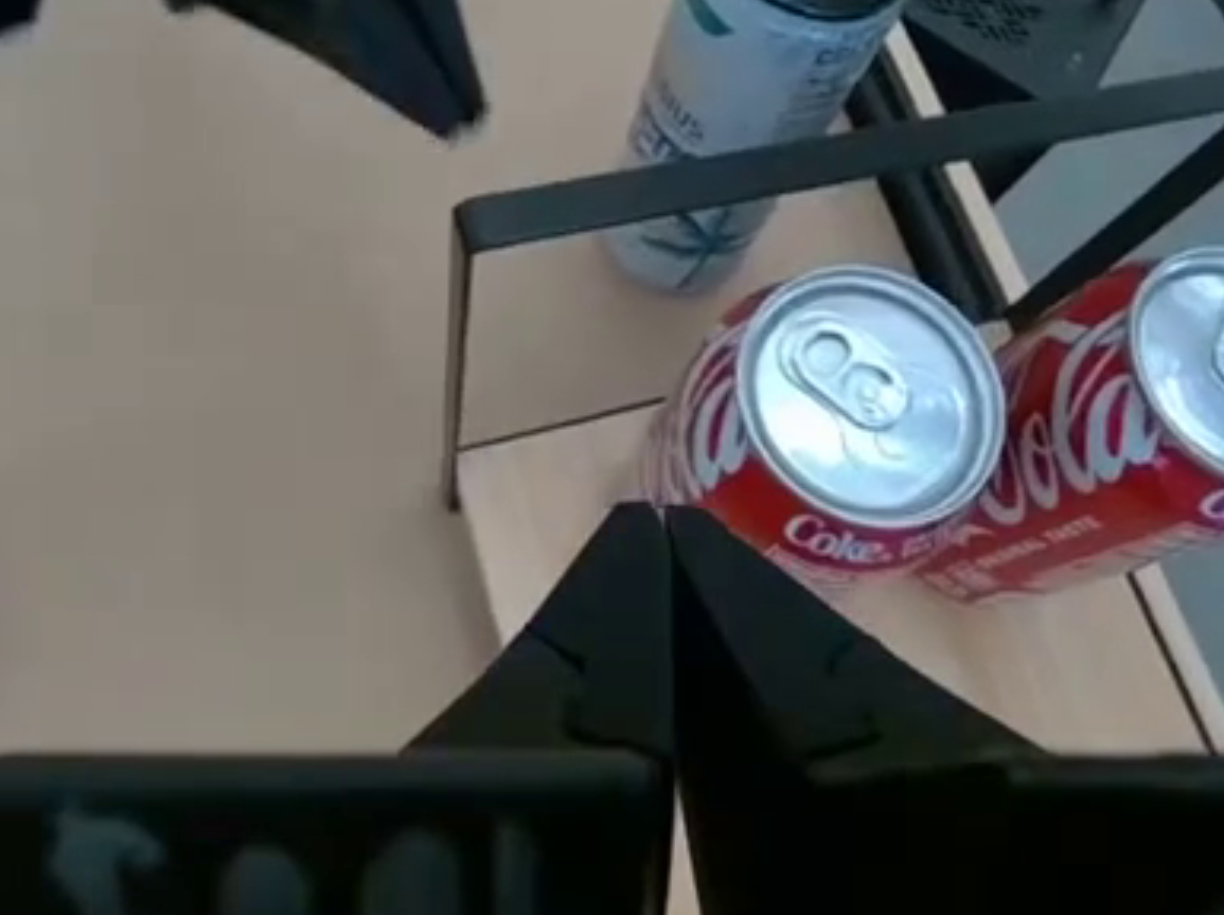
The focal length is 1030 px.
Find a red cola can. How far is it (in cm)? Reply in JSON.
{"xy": [1190, 379], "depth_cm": 21.1}
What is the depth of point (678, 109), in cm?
30.3
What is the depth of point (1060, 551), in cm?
25.0
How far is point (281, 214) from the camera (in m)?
0.384
